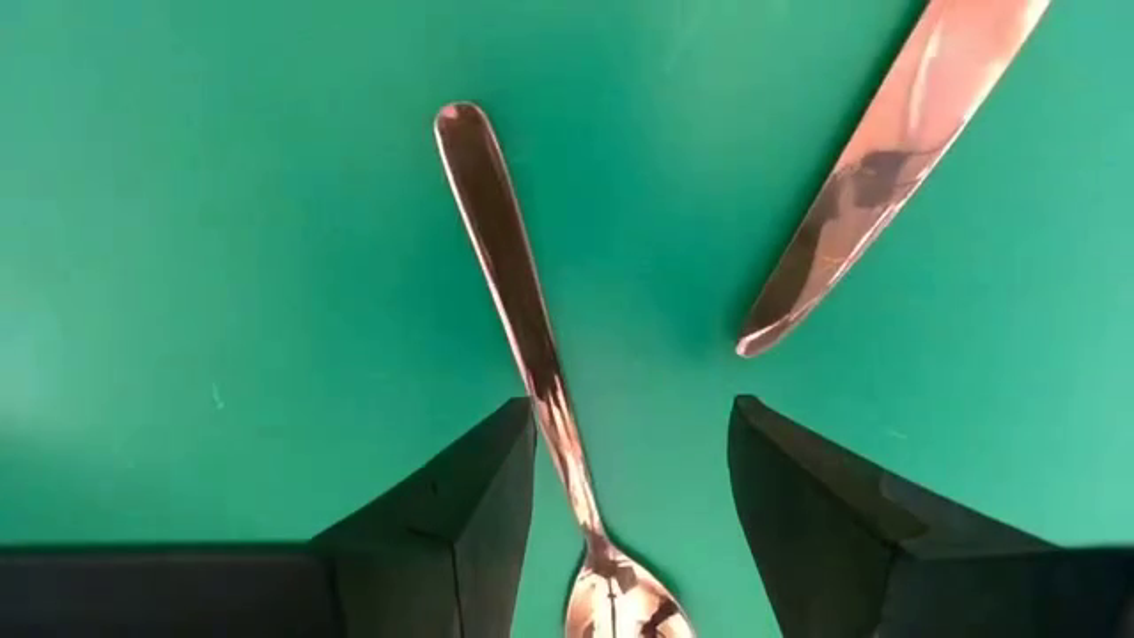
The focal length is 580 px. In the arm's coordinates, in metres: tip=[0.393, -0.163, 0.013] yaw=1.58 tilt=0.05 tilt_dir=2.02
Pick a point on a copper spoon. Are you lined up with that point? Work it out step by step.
Copper spoon: pixel (523, 337)
Going straight down, the gripper lands at: (616, 386)
Error right in the picture ≈ -0.020 m
Error up in the picture ≈ 0.012 m
Picture right, in the arm's axes = (cos(yaw), sin(yaw)) = (cos(1.58), sin(1.58)) = (-0.009, 1.000)
Picture up, in the arm's axes = (-sin(yaw), cos(yaw)) = (-1.000, -0.009)
Move = error right * picture right + error up * picture up = -0.020 * (-0.009, 1.000) + 0.012 * (-1.000, -0.009) = (-0.012, -0.020) m
Target = tip + move = (0.393, -0.163) + (-0.012, -0.020) = (0.381, -0.183) m
Distance to move = sqrt((-0.012)^2 + (-0.020)^2) = 0.023 m
Lined up (within 0.02 m)? 0.023 >= 0.02, so no
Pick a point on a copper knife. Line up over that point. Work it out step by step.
Copper knife: pixel (886, 169)
Going straight down, the gripper lands at: (616, 386)
Error right in the picture ≈ 0.049 m
Error up in the picture ≈ 0.046 m
Picture right, in the arm's axes = (cos(yaw), sin(yaw)) = (cos(1.58), sin(1.58)) = (-0.009, 1.000)
Picture up, in the arm's axes = (-sin(yaw), cos(yaw)) = (-1.000, -0.009)
Move = error right * picture right + error up * picture up = 0.049 * (-0.009, 1.000) + 0.046 * (-1.000, -0.009) = (-0.046, 0.049) m
Target = tip + move = (0.393, -0.163) + (-0.046, 0.049) = (0.347, -0.114) m
Distance to move = sqrt((-0.046)^2 + 0.049^2) = 0.067 m
Lined up before moving (within 0.02 m)? 0.067 >= 0.02, so no
